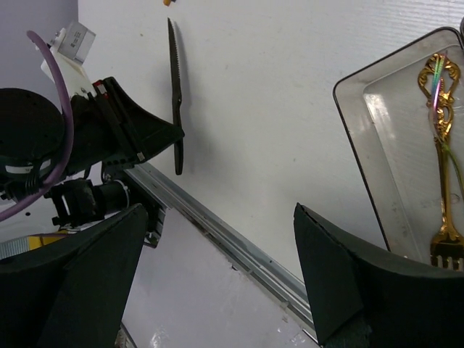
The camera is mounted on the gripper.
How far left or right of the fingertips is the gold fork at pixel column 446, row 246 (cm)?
From here, 18 cm right.
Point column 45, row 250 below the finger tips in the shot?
Yes.
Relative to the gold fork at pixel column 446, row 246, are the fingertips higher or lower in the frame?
In the frame, the fingertips appear higher than the gold fork at pixel column 446, row 246.
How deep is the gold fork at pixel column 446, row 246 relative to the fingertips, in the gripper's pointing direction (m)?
It's 0.02 m.
